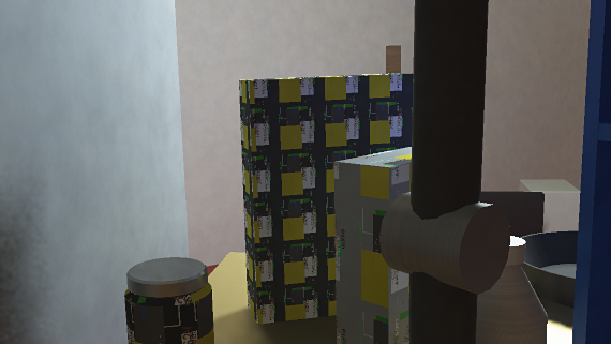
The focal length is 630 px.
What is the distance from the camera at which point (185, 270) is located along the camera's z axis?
54.2 centimetres

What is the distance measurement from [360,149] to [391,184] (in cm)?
18.2

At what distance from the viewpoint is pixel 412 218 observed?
1.305ft

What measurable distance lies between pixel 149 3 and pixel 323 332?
1.683 ft

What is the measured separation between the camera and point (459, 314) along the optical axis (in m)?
0.40

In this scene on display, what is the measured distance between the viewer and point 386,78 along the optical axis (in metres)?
0.74

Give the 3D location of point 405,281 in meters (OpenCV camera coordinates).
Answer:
(0.092, 0.101, 0.598)

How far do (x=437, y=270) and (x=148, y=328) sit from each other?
25.8cm

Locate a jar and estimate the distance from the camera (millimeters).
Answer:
(170, 338), 518 millimeters

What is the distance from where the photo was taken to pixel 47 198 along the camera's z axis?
62.1cm

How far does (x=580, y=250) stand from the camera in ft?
2.02

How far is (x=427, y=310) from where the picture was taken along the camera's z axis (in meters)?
0.40

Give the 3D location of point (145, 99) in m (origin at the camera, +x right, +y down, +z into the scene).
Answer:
(-0.224, -0.102, 0.872)

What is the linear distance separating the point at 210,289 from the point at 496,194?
235.9 cm

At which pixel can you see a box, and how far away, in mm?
(301, 179), 729 mm

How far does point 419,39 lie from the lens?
0.38m
